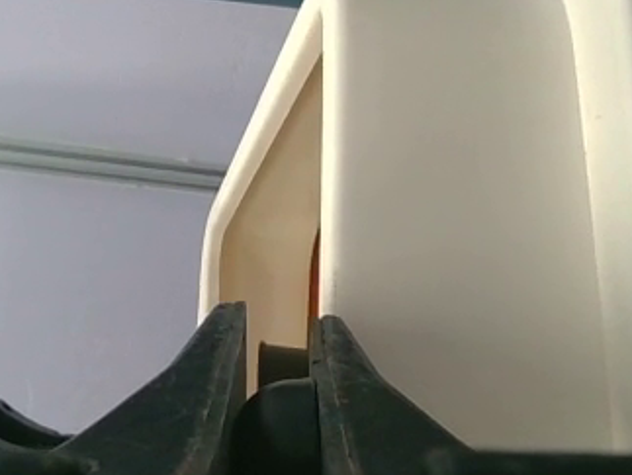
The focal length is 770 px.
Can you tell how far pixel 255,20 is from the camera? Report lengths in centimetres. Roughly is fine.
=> 77 cm.
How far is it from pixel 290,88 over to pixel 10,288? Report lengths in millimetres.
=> 741 mm.
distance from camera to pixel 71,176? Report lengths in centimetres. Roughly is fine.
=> 97 cm.
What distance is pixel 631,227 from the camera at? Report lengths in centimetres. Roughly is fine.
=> 15 cm.
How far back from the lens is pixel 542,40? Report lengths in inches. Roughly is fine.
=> 7 in.
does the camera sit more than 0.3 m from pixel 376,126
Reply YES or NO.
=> NO.
